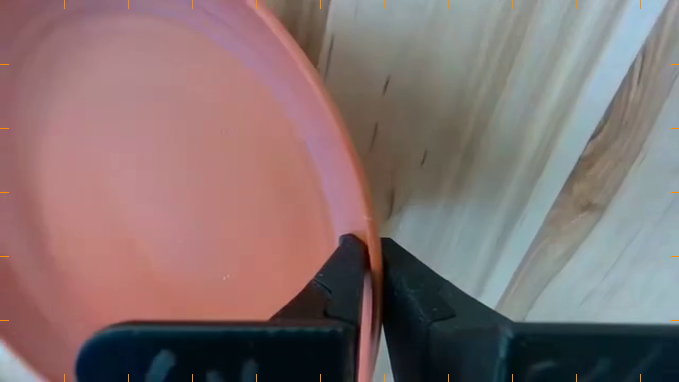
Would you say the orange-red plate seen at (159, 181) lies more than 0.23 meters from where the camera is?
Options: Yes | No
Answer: No
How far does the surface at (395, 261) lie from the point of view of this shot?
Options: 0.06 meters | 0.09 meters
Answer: 0.09 meters
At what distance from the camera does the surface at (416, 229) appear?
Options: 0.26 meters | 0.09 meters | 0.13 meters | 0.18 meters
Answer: 0.13 meters
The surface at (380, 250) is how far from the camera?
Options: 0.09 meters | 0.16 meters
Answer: 0.09 meters
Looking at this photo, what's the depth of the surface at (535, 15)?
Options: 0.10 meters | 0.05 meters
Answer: 0.10 meters
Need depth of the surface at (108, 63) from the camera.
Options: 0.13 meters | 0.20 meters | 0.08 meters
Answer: 0.13 meters
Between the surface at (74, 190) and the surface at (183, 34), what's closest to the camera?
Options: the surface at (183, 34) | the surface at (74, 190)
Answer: the surface at (183, 34)
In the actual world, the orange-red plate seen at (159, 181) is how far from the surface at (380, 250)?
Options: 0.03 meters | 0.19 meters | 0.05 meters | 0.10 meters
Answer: 0.10 meters
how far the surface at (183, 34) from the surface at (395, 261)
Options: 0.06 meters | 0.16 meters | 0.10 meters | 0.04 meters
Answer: 0.10 meters
